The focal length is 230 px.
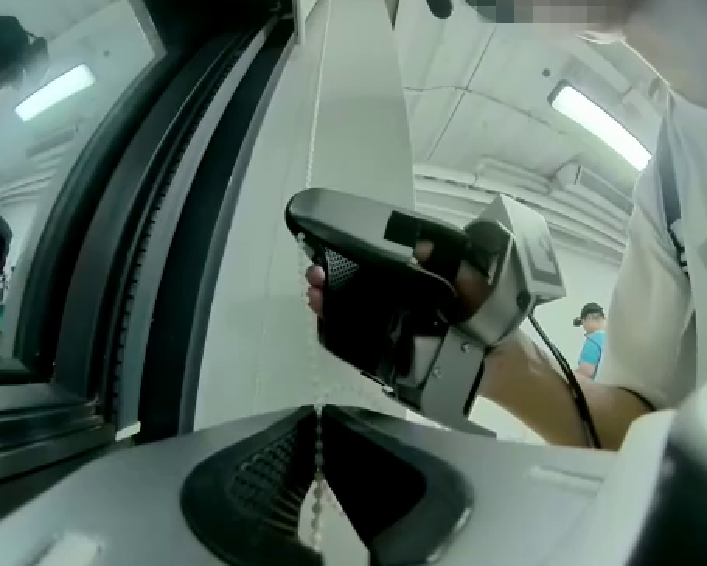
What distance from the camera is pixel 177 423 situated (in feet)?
0.537

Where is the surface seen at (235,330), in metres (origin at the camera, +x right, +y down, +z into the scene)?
(-0.127, 0.051, 0.230)

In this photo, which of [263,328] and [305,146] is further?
[305,146]

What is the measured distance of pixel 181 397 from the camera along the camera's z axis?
0.564 feet

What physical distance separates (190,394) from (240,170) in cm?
26.9

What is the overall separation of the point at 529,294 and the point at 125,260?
0.305 m

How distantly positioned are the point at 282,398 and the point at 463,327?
0.620ft

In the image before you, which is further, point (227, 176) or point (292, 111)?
point (292, 111)

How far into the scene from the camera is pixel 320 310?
162 millimetres

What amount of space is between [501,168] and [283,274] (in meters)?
2.384

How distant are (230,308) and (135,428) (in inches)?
6.22

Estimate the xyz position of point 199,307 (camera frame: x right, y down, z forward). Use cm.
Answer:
(-15.4, 2.3, 20.4)

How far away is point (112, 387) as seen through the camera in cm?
12.5

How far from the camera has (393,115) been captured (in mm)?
341

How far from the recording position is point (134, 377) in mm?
144

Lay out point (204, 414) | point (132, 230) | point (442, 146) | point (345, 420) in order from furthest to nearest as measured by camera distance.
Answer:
point (442, 146) > point (204, 414) > point (132, 230) > point (345, 420)

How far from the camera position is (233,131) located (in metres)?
0.257

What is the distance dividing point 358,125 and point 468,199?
2042 millimetres

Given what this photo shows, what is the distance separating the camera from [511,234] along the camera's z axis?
0.123 m

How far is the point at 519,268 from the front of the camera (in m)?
0.119

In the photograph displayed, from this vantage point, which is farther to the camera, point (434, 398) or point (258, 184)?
point (258, 184)

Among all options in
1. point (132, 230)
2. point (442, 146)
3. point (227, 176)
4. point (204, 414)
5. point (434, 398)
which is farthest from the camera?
point (442, 146)

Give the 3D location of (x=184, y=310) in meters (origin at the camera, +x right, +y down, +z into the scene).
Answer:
(-0.166, 0.026, 0.193)
